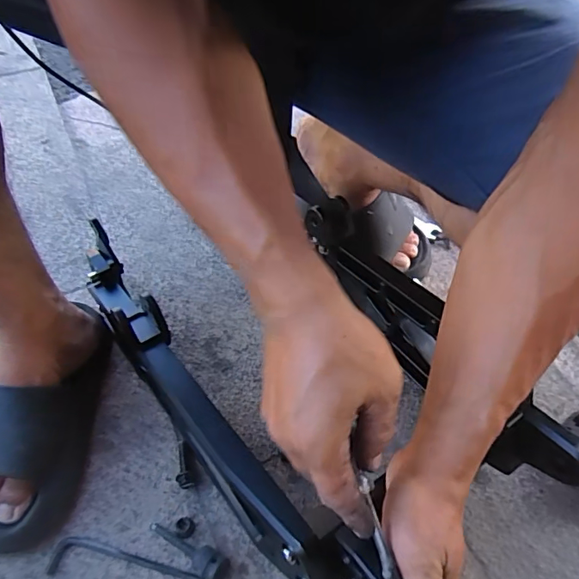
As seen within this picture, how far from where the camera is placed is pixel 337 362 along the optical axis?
0.823 ft

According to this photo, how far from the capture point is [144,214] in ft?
2.242

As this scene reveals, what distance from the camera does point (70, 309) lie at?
48.1cm

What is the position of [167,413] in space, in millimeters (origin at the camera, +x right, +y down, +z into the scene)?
(-125, 129, 488)

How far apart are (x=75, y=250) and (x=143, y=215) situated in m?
0.103

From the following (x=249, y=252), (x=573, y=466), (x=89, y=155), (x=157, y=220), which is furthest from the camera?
(x=89, y=155)

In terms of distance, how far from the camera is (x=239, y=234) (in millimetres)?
260

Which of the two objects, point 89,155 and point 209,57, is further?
point 89,155

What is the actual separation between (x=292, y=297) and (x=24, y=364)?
0.297 meters

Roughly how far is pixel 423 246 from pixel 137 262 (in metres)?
0.360

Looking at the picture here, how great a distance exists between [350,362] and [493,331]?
102 millimetres

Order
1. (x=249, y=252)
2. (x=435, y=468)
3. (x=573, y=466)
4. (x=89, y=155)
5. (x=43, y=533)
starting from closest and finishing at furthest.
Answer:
(x=249, y=252) → (x=435, y=468) → (x=573, y=466) → (x=43, y=533) → (x=89, y=155)

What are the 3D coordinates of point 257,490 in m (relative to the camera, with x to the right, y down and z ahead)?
(-0.024, 0.147, 0.344)

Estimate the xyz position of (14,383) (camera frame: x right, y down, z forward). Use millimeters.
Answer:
(-244, 84, 419)

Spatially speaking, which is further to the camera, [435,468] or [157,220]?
[157,220]

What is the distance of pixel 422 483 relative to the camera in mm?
295

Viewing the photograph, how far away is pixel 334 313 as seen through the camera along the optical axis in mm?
257

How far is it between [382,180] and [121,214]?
0.367m

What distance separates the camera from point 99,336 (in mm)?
514

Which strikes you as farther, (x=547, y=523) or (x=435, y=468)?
(x=547, y=523)

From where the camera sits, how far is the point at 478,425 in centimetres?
29.6

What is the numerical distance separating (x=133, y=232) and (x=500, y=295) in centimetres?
49.8

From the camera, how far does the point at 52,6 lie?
0.260 m
